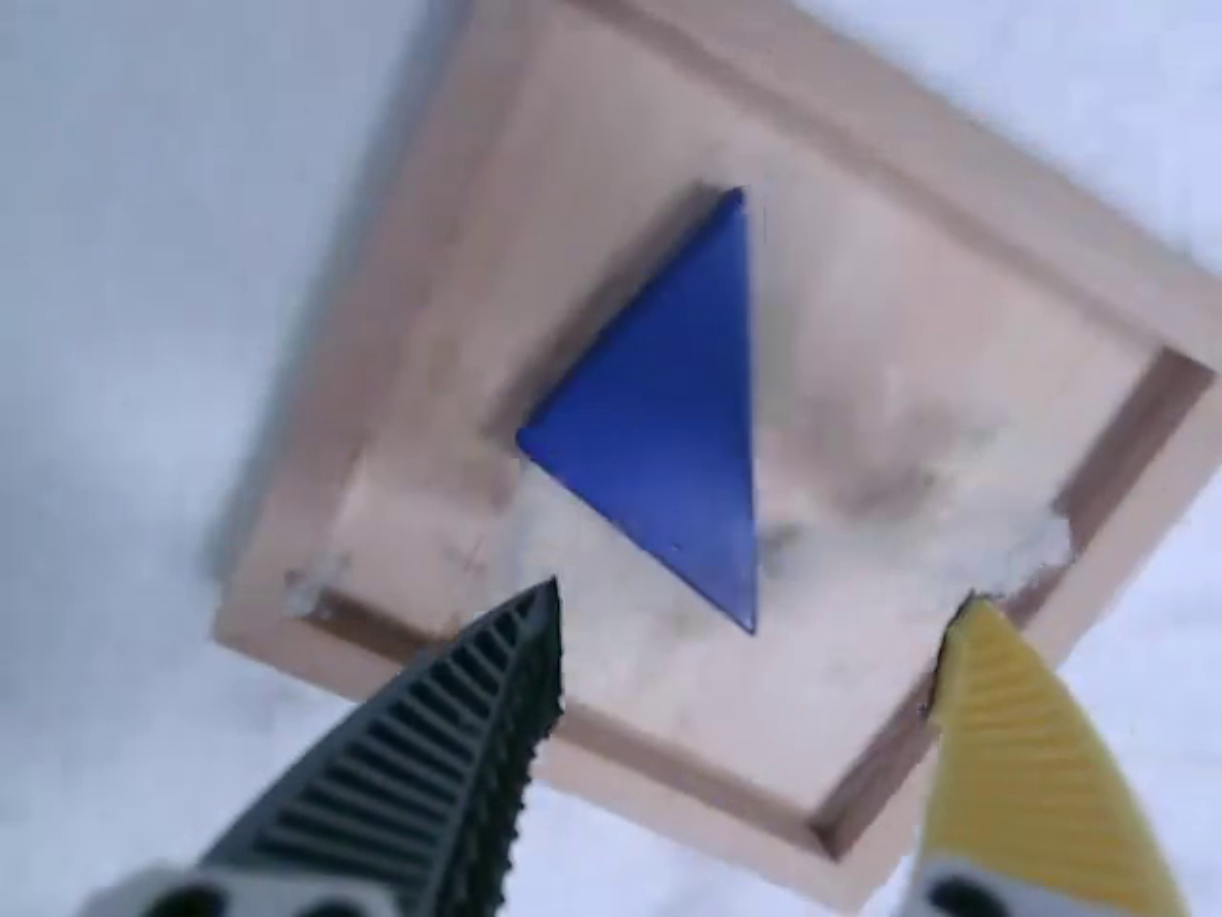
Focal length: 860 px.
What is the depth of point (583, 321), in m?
0.132
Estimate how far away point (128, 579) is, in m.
0.144
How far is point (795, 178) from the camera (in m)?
0.125
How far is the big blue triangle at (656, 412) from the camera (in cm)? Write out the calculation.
Real size ≈ 3.5 cm
Opposite edges: (529, 416), (750, 410)
Size in pixels = √((750 − 529)² + (416 − 410)²) = 221 px
Depth = focal length × real size / size in pixels = 860 × 3.5 / 221 = 13.6 cm
